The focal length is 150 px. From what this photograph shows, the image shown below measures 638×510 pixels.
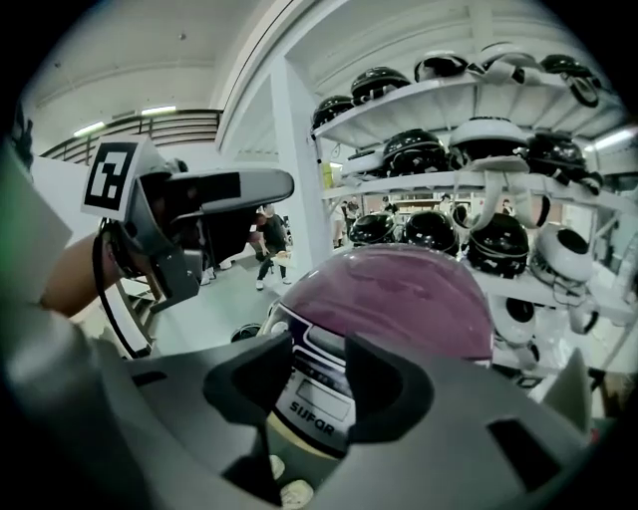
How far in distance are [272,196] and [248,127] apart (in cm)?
241.4

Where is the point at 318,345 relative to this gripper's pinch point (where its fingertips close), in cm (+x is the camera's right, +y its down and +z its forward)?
(0.6, 2.1, 0.9)

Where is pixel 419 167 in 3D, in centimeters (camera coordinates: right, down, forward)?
(42.2, -38.1, 51.4)

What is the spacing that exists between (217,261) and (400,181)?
0.729 m

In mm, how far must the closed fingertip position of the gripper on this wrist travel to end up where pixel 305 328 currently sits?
34

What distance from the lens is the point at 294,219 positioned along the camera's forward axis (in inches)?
42.54

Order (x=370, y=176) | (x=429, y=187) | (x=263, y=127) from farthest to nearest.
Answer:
(x=263, y=127), (x=370, y=176), (x=429, y=187)

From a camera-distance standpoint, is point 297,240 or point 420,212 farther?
point 297,240

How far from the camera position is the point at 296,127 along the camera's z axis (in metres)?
0.806

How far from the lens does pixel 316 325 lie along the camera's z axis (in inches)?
5.42

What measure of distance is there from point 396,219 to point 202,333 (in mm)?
2656

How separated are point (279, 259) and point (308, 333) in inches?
75.82

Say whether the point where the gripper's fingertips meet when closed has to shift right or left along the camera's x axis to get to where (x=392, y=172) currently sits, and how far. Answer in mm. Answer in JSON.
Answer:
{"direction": "right", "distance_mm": 346}

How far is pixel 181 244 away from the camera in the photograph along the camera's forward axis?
106 millimetres

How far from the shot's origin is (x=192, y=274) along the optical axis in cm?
11.3

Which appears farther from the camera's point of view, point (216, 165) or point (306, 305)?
point (216, 165)

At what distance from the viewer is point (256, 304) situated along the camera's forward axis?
223.9 cm

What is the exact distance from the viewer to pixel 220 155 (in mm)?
2346

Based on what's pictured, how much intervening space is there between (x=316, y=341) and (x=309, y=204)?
3.135 feet

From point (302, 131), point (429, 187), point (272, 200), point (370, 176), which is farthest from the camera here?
point (302, 131)

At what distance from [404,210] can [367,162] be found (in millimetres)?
5046

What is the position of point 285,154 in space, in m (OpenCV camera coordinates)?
(-0.238, -0.721, 0.923)

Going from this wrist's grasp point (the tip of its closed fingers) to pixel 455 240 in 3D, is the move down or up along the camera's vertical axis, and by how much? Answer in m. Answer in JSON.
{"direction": "up", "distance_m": 0.139}

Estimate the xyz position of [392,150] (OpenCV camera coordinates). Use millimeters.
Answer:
(333, -490, 567)

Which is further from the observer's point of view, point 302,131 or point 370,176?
point 302,131

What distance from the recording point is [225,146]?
197.2cm

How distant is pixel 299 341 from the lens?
0.440ft
